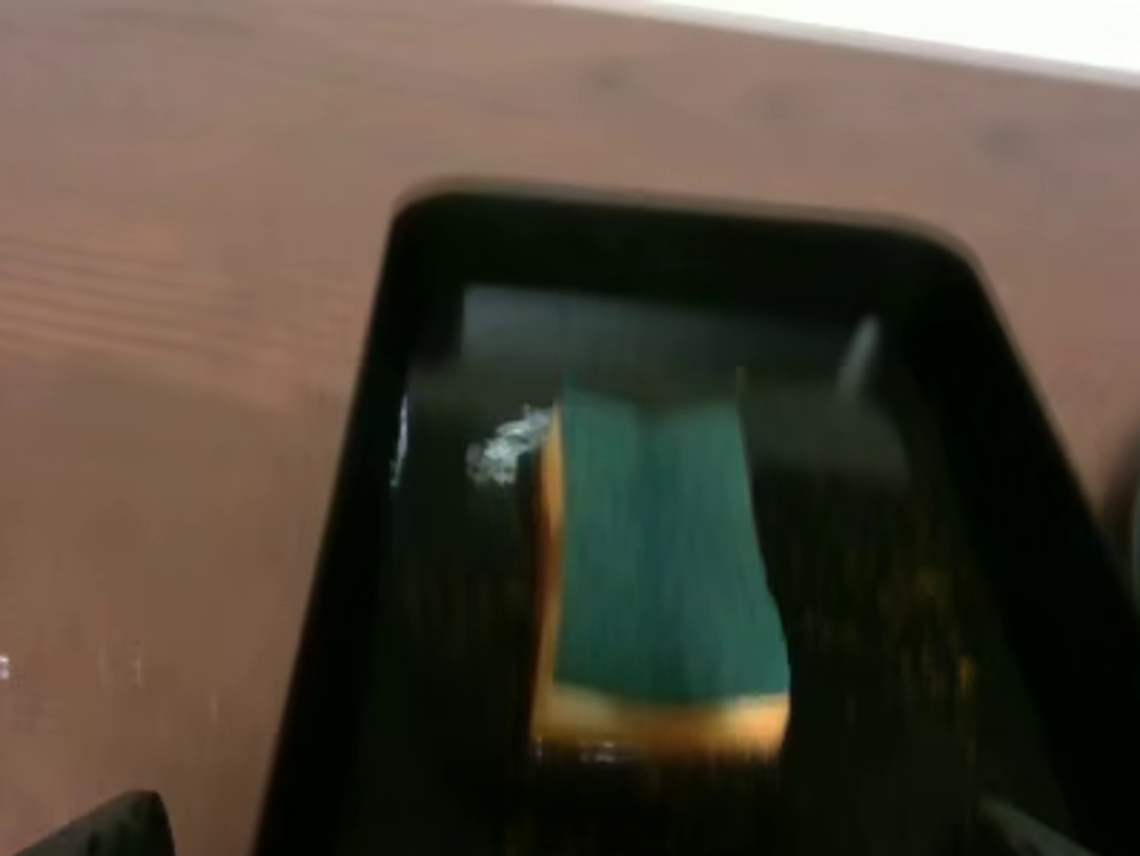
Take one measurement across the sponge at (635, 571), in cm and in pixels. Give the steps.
Physical span ≈ 5.3 cm
Opposite edges: (539, 571), (766, 571)
Apparent span = 766 − 539 = 227 px
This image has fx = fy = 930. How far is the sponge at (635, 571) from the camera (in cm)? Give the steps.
Depth = focal length × physical span ÷ apparent span = 930 × 5.3 ÷ 227 = 21.7 cm
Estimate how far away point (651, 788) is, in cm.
21.2
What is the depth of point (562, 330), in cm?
31.2
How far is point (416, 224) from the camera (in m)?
0.29
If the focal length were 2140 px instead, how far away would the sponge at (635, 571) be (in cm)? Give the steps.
Depth = focal length × physical span ÷ apparent span = 2140 × 5.3 ÷ 227 = 50.0 cm
